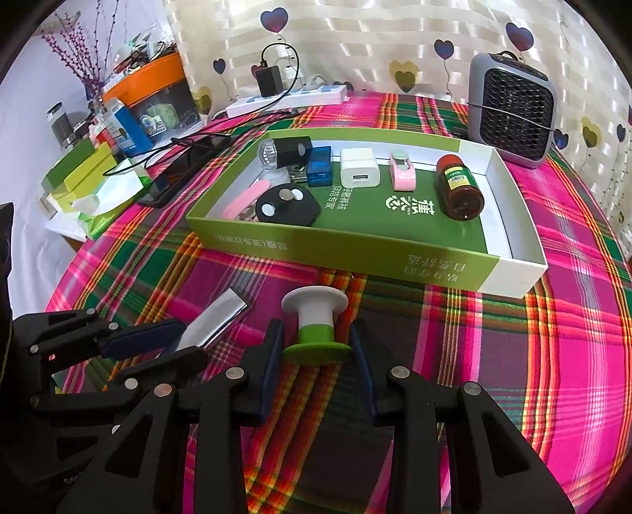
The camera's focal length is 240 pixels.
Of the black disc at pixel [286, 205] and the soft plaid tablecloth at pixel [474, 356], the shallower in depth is the soft plaid tablecloth.
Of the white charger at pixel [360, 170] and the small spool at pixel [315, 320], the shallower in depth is the small spool.
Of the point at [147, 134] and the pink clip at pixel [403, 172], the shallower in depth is the pink clip at pixel [403, 172].
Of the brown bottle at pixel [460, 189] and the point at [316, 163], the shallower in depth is the brown bottle at pixel [460, 189].
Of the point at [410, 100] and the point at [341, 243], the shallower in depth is the point at [341, 243].
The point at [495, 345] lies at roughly 10.4 centimeters from the camera.
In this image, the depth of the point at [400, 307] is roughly 13.1 centimeters.
